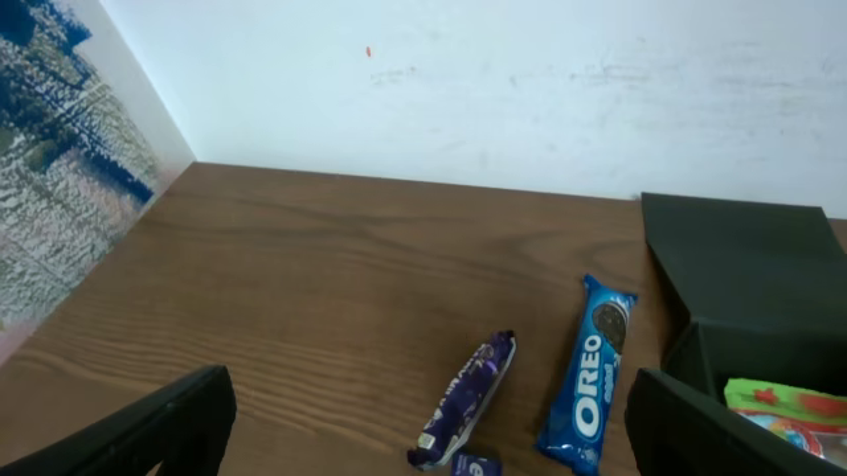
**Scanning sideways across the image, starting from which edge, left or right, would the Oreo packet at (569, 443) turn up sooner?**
right

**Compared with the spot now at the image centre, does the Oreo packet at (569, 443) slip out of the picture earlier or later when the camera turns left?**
earlier

